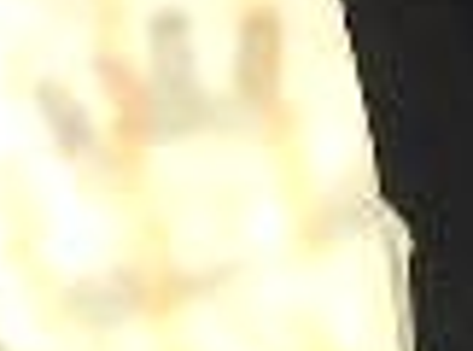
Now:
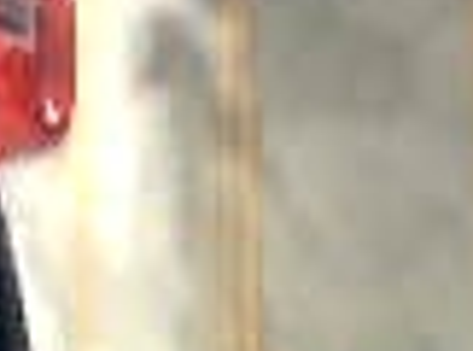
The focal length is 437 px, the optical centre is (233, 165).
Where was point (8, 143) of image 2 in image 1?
out of view
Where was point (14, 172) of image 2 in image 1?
out of view
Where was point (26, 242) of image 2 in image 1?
out of view
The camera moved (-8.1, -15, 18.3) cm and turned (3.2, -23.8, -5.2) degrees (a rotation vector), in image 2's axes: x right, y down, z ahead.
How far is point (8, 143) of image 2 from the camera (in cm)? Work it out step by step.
Same point in image 1: out of view, so can't triangulate
Estimated depth: about 13.3 cm
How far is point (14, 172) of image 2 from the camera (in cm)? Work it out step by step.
Same point in image 1: out of view, so can't triangulate
Estimated depth: about 16.8 cm
